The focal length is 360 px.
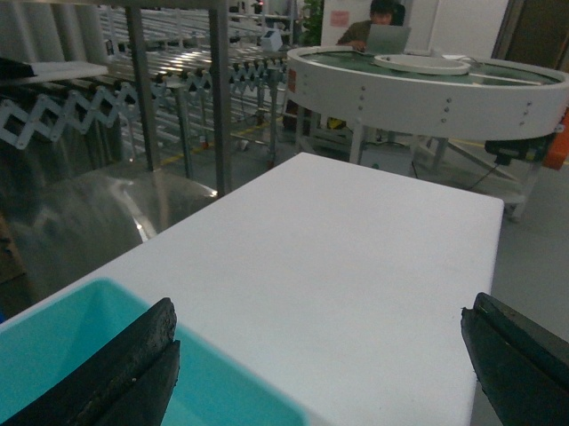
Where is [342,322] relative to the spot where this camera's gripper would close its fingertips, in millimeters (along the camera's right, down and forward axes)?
(53, 100, 338)

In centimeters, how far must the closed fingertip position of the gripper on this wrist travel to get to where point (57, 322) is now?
30.8

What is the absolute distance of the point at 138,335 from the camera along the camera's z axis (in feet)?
0.266

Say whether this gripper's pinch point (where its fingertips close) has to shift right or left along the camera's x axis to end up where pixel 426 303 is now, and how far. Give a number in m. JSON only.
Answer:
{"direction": "right", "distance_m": 0.168}

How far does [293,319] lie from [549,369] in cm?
37.8

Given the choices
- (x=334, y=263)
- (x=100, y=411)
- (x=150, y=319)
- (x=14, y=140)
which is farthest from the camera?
(x=14, y=140)

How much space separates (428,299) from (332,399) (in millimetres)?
208

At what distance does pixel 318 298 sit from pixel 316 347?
82 mm

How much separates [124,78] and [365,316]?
1.567 meters

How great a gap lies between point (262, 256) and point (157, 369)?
0.463 metres

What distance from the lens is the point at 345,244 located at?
58.9 centimetres

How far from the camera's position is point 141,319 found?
88mm

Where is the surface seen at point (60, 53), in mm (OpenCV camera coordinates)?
(-1175, -859, 1809)

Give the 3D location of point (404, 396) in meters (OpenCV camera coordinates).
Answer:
(0.110, 0.172, 0.353)

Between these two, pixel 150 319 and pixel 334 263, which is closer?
pixel 150 319

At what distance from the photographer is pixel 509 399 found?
86 mm

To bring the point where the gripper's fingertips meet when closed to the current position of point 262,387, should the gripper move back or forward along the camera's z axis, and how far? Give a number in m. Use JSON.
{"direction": "forward", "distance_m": 0.130}

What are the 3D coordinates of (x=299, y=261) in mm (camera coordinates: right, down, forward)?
(10, 59, 543)

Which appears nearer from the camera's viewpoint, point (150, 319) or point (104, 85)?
point (150, 319)

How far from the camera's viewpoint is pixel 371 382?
1.200 ft

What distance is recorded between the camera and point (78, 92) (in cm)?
136.2

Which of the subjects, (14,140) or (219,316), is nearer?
(219,316)

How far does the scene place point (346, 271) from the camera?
52.8 centimetres

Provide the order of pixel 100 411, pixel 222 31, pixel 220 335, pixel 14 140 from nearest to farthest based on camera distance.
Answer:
pixel 100 411 < pixel 220 335 < pixel 222 31 < pixel 14 140

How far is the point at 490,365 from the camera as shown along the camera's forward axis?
0.305 ft

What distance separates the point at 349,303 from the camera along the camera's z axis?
470 millimetres

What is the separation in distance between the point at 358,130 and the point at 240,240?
1.330 metres
